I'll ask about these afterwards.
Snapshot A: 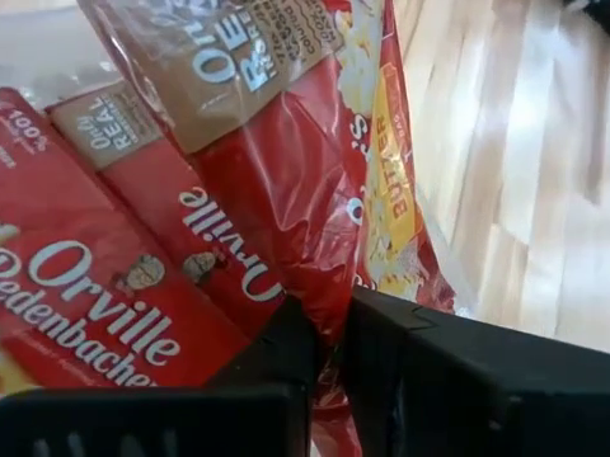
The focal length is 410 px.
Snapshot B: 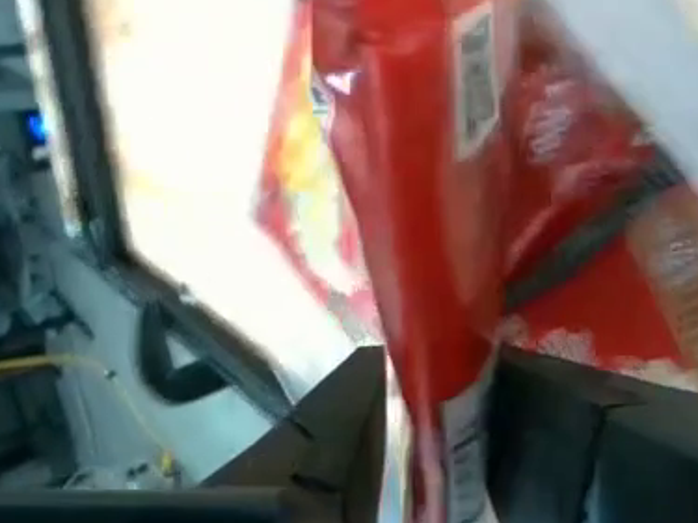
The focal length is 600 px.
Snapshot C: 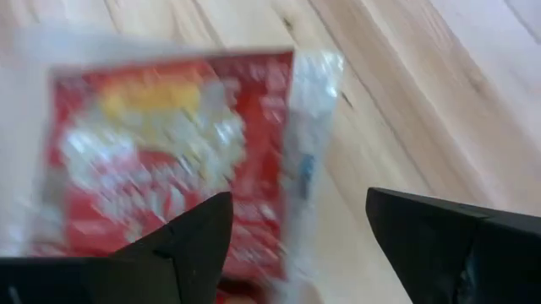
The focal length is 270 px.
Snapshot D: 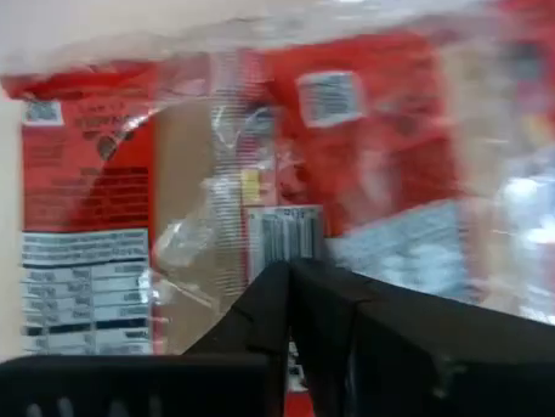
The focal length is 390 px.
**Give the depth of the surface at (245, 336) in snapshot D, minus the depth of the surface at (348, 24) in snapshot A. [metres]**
-0.033 m.

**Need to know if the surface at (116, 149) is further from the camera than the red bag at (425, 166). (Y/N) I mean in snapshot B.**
Y.

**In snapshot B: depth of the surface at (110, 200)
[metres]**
0.550 m.

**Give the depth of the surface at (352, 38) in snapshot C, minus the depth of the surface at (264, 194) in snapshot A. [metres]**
0.135 m.

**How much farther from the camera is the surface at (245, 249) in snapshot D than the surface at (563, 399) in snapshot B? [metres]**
0.044 m.

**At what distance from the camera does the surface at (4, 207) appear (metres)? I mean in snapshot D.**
0.119 m.

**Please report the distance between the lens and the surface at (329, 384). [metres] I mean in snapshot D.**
0.068 m.

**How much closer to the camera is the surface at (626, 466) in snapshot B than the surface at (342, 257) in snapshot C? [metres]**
0.123 m.

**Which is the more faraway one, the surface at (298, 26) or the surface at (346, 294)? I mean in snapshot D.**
The surface at (298, 26).

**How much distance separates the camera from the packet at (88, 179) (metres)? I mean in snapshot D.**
0.113 m.

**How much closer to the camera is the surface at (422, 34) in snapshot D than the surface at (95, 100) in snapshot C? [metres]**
0.035 m.

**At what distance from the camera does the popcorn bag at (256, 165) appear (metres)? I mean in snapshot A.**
0.081 m.

